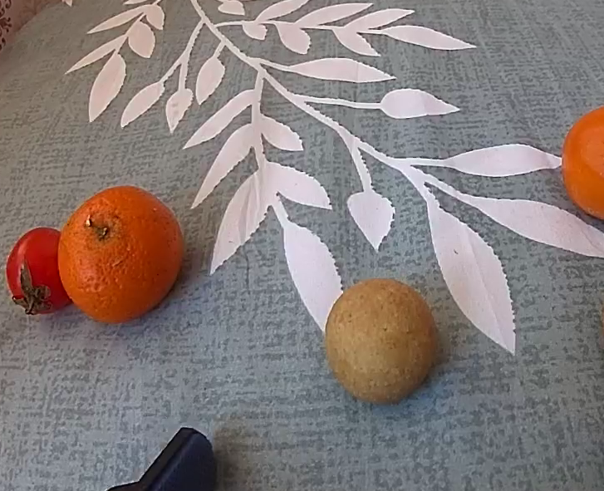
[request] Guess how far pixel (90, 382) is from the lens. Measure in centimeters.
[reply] 13.6 cm
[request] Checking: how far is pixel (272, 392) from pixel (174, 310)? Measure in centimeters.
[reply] 4.3 cm
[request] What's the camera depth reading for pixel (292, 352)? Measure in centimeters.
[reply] 13.0 cm
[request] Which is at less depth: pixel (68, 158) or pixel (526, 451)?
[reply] Pixel (526, 451)
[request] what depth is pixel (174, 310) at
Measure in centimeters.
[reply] 14.8 cm
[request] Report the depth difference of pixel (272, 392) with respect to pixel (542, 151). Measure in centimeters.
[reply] -3.6 cm
